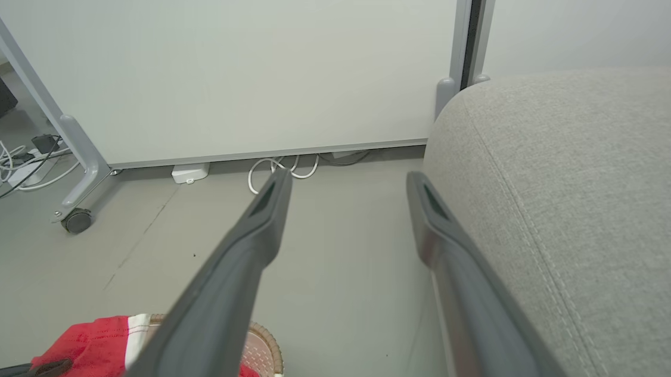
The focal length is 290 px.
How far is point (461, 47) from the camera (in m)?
0.628
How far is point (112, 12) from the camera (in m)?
0.575
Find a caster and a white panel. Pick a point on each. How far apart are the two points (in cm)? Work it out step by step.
Caster: pixel (75, 221), depth ≈ 71.2 cm
White panel: pixel (239, 40), depth ≈ 61.5 cm
Difference in the image plane ≈ 62.1 cm
Depth difference = 71.2 - 61.5 = 9.7 cm
Distance = √(difference in the image plane² + depth difference²) = √(62.1² + 9.7²) = 62.9 cm
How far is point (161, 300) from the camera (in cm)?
55.6
